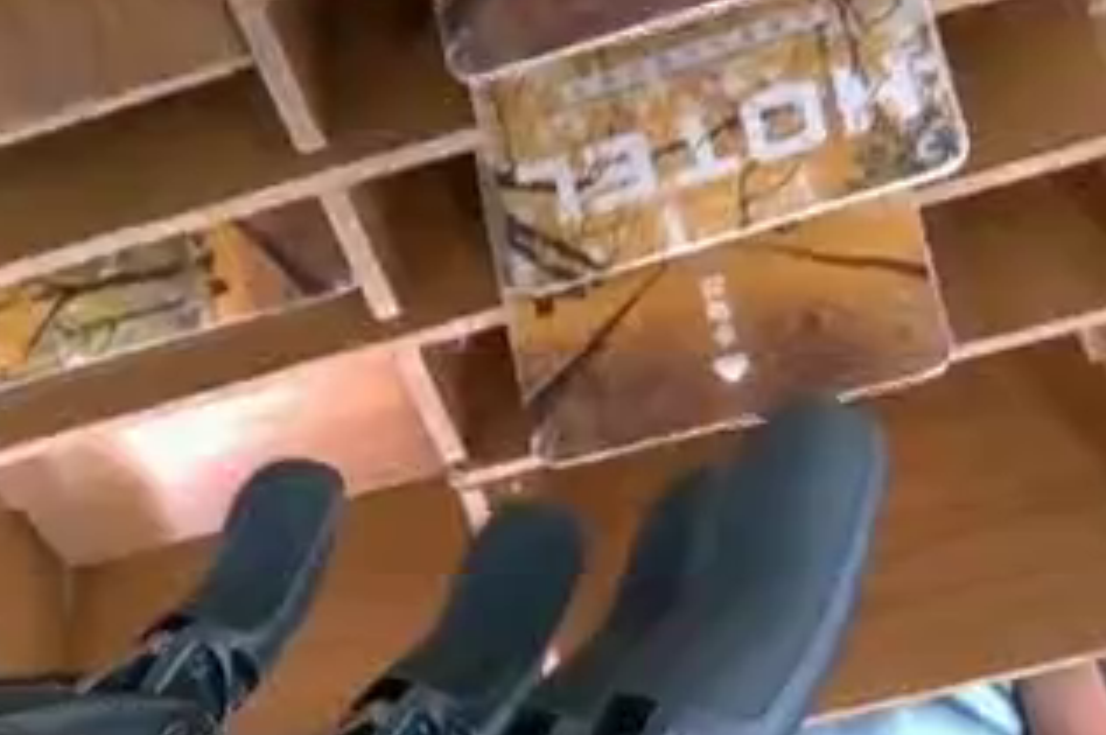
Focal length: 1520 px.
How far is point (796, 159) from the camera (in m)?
0.179
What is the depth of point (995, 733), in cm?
86.3
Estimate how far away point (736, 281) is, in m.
0.198
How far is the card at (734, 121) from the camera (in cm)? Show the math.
Real span ≈ 5.6 cm
Opposite edges: (489, 195), (942, 59)
Apparent span = sqrt((942 - 489)^2 + (195 - 59)^2) = 473 px
Depth = focal length * real span / apparent span = 1520 * 5.6 / 473 = 18.0 cm
